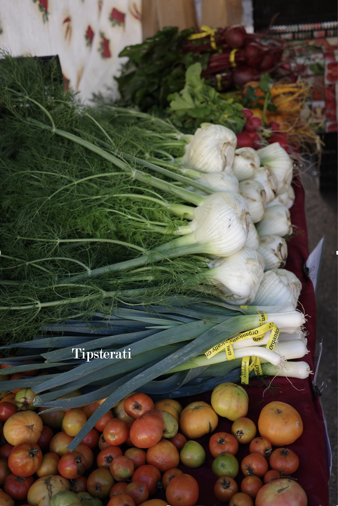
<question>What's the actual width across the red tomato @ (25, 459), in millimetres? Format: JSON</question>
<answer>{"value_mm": 57}</answer>
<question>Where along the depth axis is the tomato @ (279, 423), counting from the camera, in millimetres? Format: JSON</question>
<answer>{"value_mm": 972}</answer>
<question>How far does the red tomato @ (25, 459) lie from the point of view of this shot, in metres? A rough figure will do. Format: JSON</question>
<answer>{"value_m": 0.93}</answer>
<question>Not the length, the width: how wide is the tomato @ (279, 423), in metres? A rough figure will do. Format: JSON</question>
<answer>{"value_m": 0.07}</answer>
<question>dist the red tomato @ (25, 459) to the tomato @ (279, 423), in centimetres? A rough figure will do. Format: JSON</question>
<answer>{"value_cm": 41}</answer>
